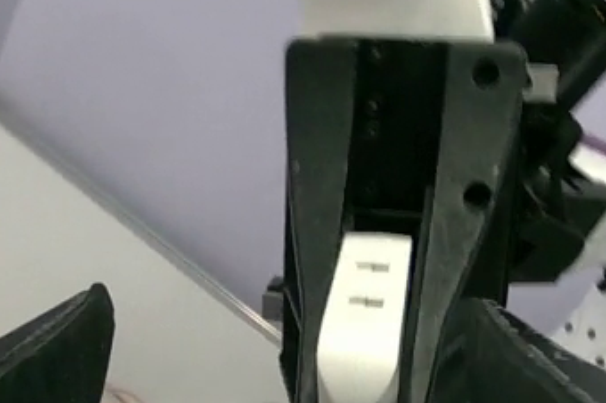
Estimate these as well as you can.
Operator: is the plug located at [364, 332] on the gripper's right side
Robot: yes
